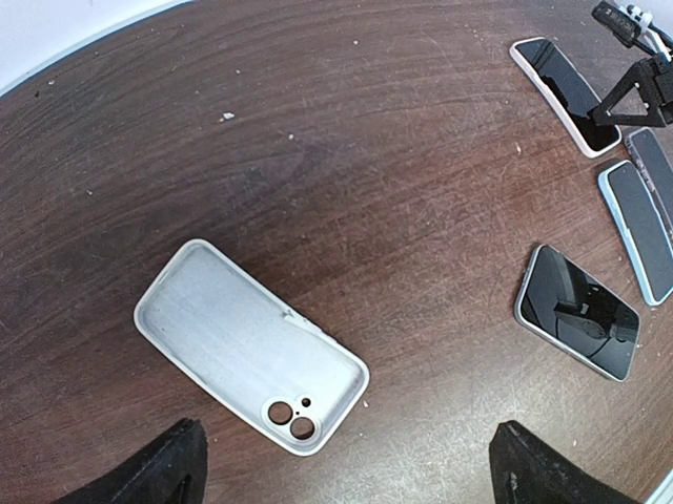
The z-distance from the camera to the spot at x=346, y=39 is 11.2 inches.
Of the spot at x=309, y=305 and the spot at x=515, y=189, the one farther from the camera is the spot at x=515, y=189.
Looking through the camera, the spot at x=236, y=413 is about 8.0 inches away.
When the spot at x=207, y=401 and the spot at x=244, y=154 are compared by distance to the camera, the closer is the spot at x=207, y=401.
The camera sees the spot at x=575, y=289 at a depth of 10.1 inches.
